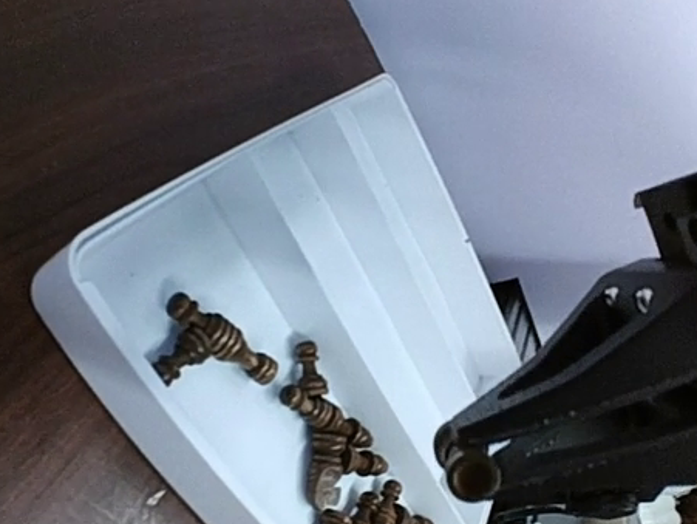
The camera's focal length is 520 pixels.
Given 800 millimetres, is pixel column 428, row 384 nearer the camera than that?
yes
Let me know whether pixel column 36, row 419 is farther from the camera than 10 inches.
no
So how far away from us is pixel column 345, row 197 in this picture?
Somewhere near 31.0 centimetres.
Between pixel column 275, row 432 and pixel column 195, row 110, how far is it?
roughly 16.2 centimetres
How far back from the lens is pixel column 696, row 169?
The camera is 41.8 centimetres from pixel column 696, row 169.
